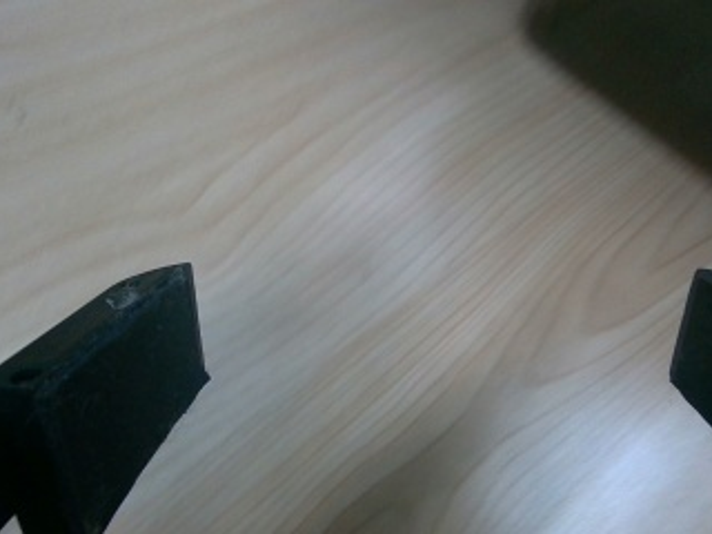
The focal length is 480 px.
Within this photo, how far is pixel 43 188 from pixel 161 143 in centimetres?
4.1

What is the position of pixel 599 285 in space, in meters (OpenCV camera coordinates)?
(0.085, 0.007, 0.162)

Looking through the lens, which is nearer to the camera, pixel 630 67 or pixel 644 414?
pixel 644 414

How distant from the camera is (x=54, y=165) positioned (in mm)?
178

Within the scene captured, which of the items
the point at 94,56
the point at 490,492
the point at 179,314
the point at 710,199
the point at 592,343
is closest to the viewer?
the point at 179,314

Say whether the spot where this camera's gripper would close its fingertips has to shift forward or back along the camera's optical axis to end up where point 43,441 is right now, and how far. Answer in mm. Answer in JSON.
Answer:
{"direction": "back", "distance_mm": 56}

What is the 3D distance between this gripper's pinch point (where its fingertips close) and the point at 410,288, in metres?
0.047

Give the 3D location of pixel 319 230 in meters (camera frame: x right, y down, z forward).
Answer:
(-0.012, -0.013, 0.169)

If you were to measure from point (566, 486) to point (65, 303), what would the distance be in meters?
0.159

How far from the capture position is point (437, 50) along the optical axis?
21.3 cm

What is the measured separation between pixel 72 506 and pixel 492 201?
0.154 m

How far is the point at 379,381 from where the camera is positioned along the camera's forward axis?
14.5 cm

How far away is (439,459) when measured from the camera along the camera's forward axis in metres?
0.136

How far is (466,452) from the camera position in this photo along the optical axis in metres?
0.136

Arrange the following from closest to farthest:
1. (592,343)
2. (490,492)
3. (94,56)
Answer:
(490,492) < (592,343) < (94,56)

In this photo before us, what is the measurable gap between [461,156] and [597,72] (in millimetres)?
86

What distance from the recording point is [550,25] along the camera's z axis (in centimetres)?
22.4

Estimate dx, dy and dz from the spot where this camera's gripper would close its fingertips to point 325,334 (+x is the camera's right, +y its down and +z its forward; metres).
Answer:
(-0.027, 0.014, 0.039)

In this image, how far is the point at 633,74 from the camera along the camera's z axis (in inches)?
8.31

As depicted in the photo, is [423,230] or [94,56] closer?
[423,230]

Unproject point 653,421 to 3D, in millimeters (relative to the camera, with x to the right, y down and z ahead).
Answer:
(91, 48, 141)

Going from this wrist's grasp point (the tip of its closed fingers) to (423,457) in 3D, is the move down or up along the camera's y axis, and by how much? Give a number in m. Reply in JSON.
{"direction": "down", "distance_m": 0.046}

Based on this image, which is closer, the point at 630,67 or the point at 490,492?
the point at 490,492

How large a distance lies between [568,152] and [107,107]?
0.181m

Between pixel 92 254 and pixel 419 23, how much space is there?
16.9cm

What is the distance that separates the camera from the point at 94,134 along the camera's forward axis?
0.608 feet

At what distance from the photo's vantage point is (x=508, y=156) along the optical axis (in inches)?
7.35
